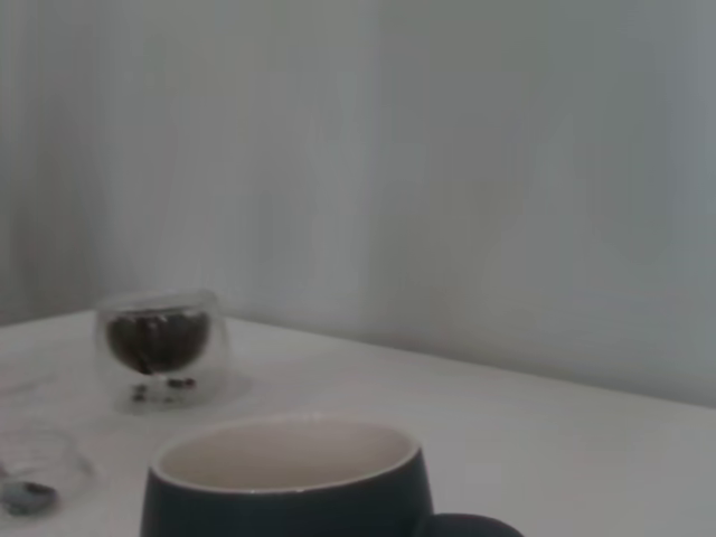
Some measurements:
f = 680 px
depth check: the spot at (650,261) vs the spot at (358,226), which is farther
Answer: the spot at (358,226)
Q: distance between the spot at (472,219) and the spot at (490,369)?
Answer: 12.3 cm
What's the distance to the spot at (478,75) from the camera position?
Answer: 53.6 cm
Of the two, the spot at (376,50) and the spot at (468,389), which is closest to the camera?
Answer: the spot at (468,389)
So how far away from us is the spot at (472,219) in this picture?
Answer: 56.0 cm
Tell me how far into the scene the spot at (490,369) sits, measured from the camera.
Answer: 54.8 cm
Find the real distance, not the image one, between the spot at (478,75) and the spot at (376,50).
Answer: 9.9 cm
